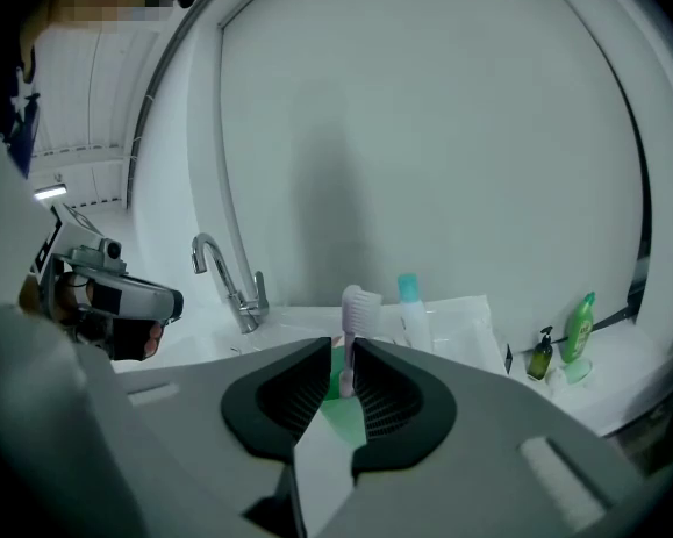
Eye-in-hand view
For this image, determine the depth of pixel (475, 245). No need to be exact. 35 centimetres
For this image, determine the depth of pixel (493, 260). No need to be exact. 34 centimetres
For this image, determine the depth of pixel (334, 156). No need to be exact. 42 centimetres
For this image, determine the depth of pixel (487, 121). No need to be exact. 23 centimetres
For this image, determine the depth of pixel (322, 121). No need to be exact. 39 centimetres
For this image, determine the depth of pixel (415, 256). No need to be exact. 42 centimetres
